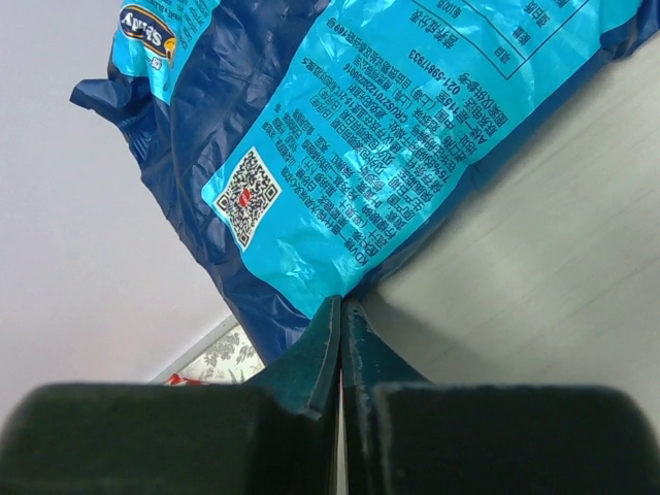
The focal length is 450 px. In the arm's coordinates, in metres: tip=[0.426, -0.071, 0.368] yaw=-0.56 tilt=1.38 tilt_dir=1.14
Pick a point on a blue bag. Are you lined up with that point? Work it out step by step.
Blue bag: at (317, 118)
Going straight down, the gripper lands at: (360, 316)
Offset right in the picture ≈ 0.009 m (measured in the arm's xy plane; from this camera angle, the point appears left of the landing spot)
Offset up in the picture ≈ 0.057 m
Picture right, in the arm's axes = (cos(yaw), sin(yaw)) = (cos(-0.56), sin(-0.56)) = (0.847, -0.531)
Picture up, in the arm's axes = (-sin(yaw), cos(yaw)) = (0.531, 0.847)
Move = offset right × picture right + offset up × picture up = 0.009 × (0.847, -0.531) + 0.057 × (0.531, 0.847) = (0.038, 0.044) m
New position = tip + move = (0.426, -0.071) + (0.038, 0.044) = (0.464, -0.027) m
Length of the move = √(0.038² + 0.044²) = 0.058 m
Lined up (within 0.02 m)? 0.058 ≥ 0.02, so no
